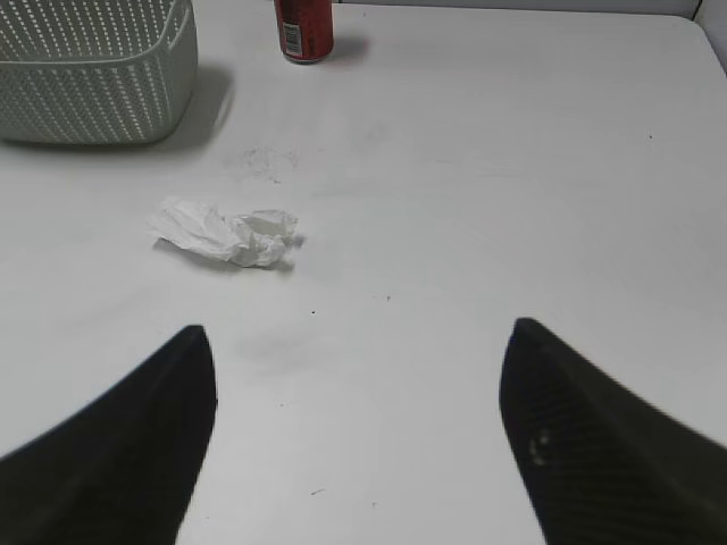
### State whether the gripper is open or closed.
The gripper is open, with a wide gap between its two fingers.

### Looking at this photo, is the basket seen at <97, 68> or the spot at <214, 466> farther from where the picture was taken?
The basket seen at <97, 68>.

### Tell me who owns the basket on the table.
The photo doesn't show who owns the basket, so I can't tell.

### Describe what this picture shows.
A gripper's two dark fingers are held over a white tabletop with a crumpled white tissue, part of a grey-green basket and the lower part of a red can-like object.

